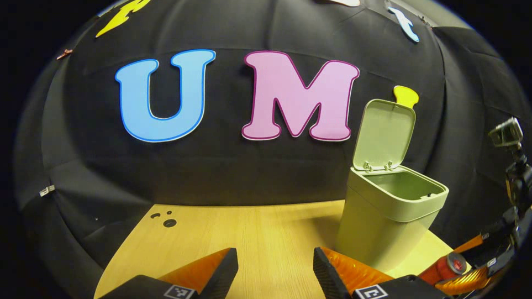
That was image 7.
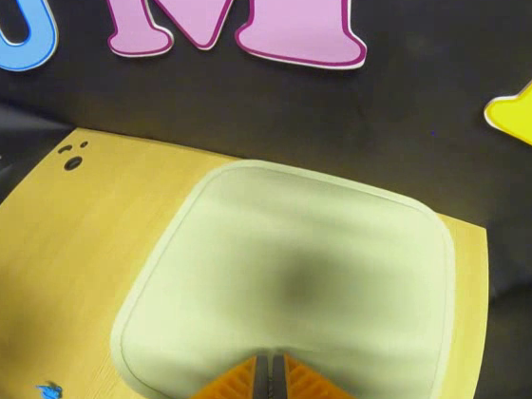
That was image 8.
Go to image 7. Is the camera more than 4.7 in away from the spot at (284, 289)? yes
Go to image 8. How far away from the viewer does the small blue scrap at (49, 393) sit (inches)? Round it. 12
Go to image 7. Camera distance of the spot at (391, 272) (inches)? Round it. 10
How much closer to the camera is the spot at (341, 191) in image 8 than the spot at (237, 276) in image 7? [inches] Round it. 3
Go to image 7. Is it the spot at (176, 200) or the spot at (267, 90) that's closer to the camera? spot at (267, 90)
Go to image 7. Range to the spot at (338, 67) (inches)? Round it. 18
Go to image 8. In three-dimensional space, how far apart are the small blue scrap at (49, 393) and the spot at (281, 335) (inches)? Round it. 18
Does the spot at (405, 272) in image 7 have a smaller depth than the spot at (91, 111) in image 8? yes
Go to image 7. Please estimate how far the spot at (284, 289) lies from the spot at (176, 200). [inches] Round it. 20
